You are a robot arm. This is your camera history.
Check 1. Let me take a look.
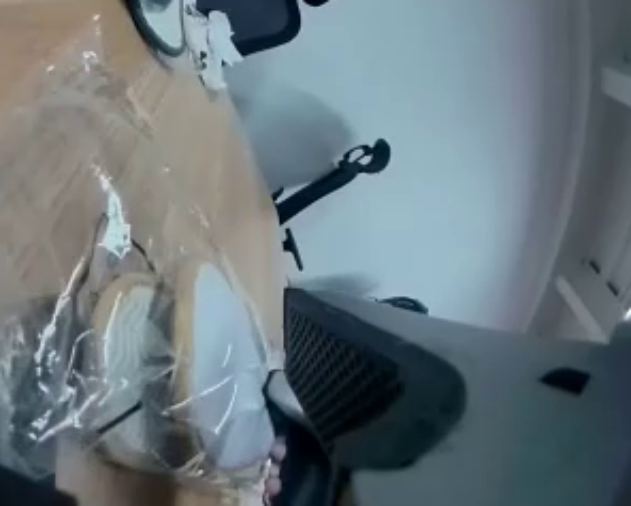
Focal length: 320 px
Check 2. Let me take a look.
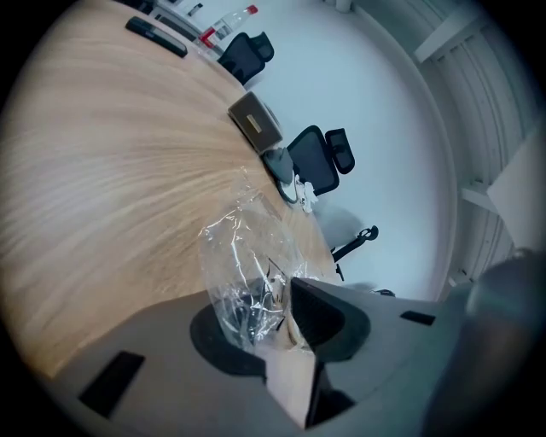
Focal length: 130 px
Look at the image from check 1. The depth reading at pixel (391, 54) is 1.37 m.
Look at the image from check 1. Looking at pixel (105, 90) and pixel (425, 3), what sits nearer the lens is pixel (105, 90).
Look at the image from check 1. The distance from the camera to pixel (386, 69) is 1.42 m.
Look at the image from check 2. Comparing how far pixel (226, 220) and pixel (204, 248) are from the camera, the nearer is pixel (204, 248).
